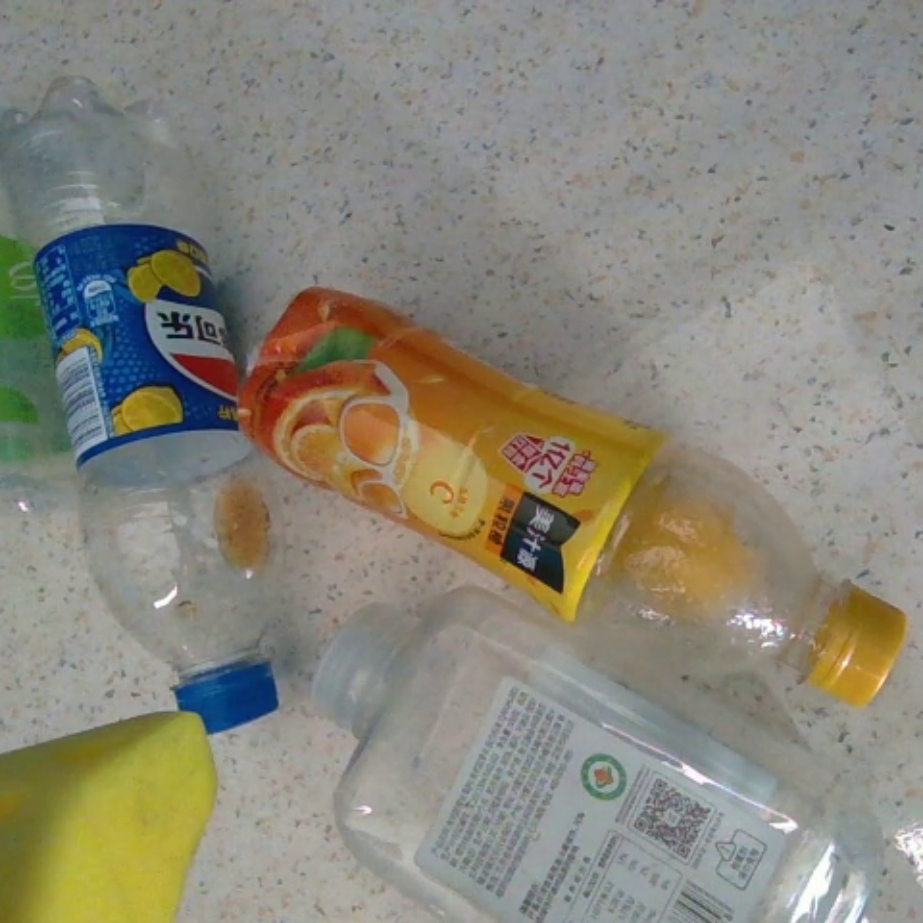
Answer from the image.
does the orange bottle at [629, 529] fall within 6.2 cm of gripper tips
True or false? False
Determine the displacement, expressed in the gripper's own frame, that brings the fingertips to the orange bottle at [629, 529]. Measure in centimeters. Right by 1.4 cm / down by 2.9 cm / forward by 10.1 cm
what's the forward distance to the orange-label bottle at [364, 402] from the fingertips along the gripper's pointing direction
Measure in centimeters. 13.5 cm
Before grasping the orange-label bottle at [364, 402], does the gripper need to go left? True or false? True
